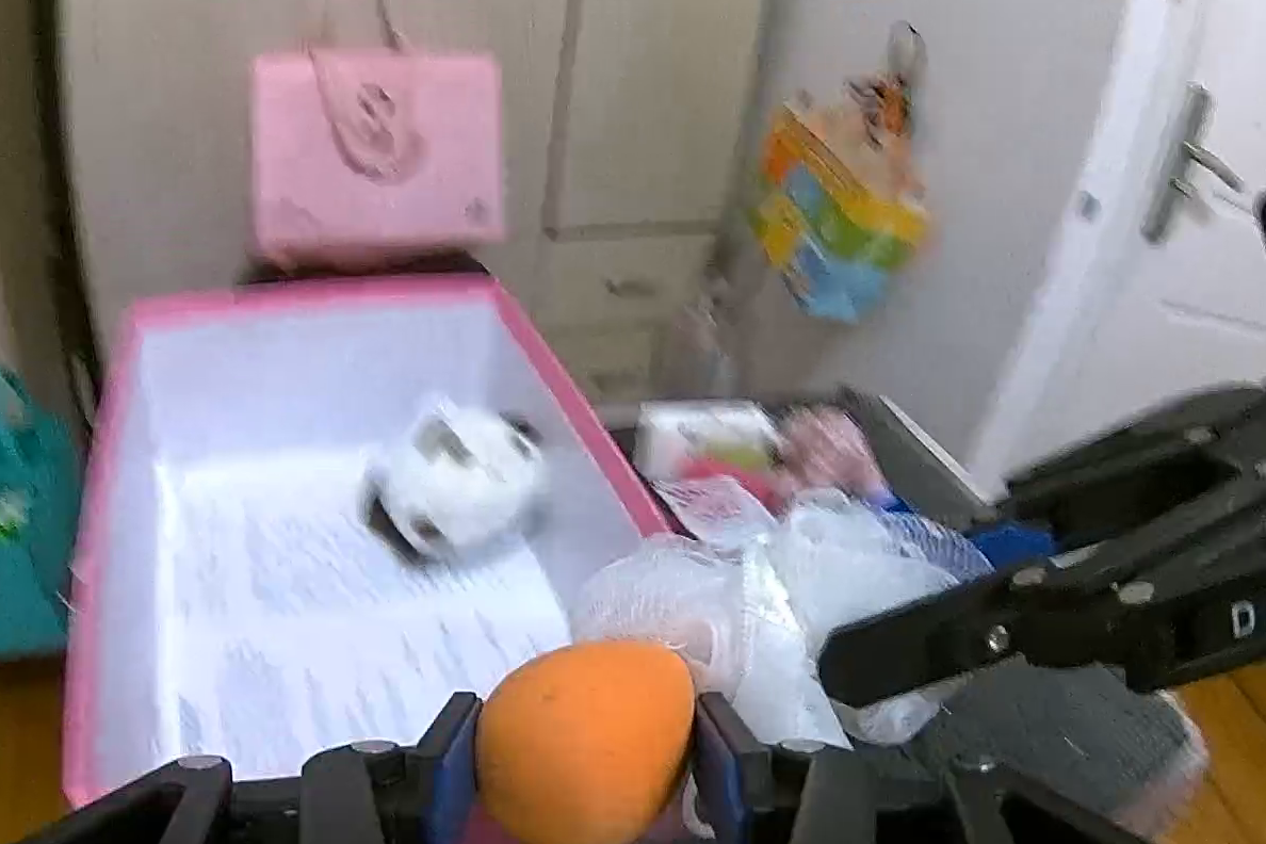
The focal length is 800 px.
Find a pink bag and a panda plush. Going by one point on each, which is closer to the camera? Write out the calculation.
Pink bag: pixel (379, 150), depth ≈ 89.1 cm
Panda plush: pixel (459, 497), depth ≈ 36.2 cm
Comparison: 36.2 < 89.1
Closer to the camera: panda plush
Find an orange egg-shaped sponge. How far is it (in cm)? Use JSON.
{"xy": [587, 747], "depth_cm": 12.9}
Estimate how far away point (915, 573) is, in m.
0.173
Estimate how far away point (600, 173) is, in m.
1.188
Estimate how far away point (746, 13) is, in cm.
109.1
